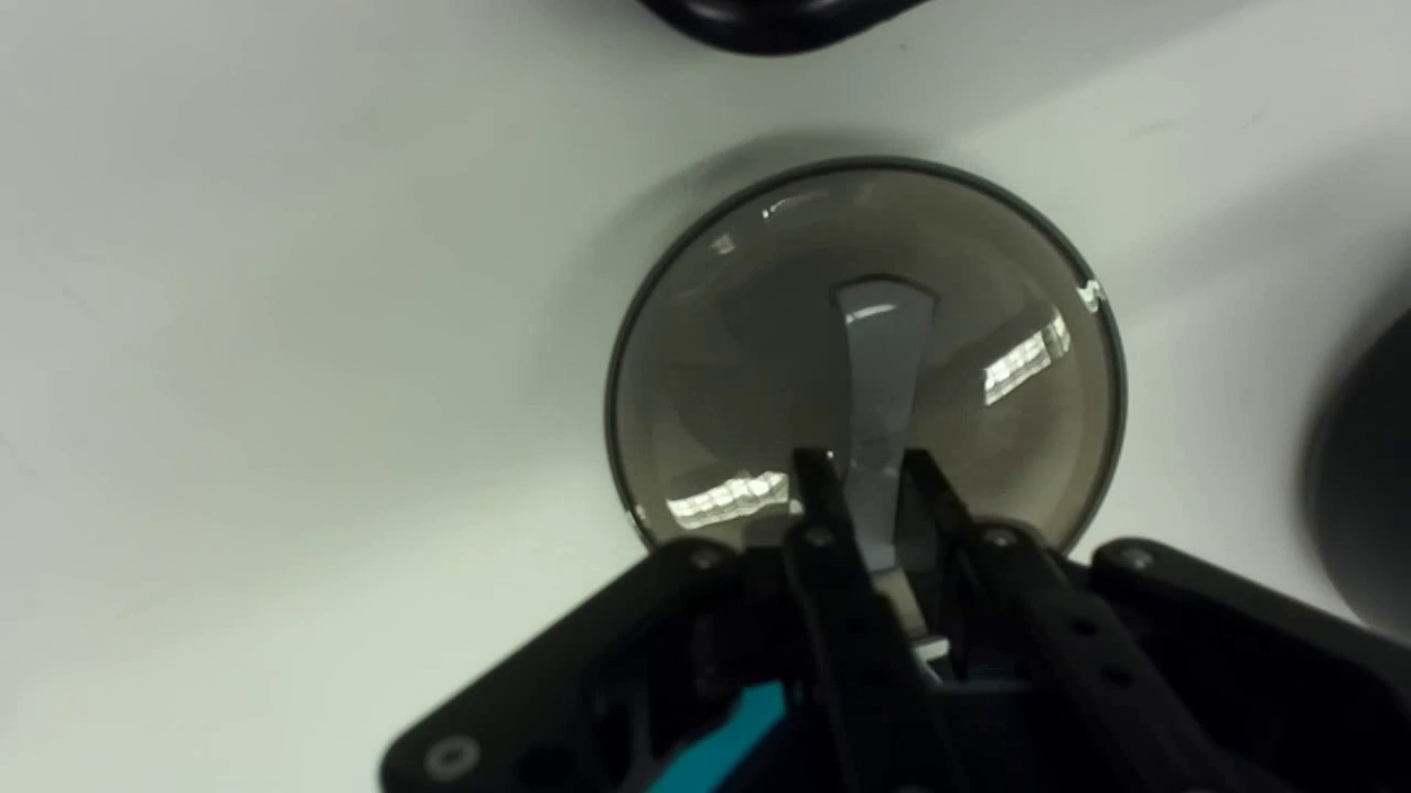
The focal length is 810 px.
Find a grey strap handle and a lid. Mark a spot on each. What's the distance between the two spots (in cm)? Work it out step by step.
Grey strap handle: at (884, 341), depth ≈ 16.5 cm
Lid: at (749, 364), depth ≈ 17.9 cm
Difference across the image ≈ 2.7 cm
Depth difference = 17.9 - 16.5 = 1.4 cm
Distance = √(difference across the image² + depth difference²) = √(2.7² + 1.4²) = 3.0 cm
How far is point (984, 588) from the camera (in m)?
0.11
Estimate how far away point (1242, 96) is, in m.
0.17
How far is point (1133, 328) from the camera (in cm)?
19.1
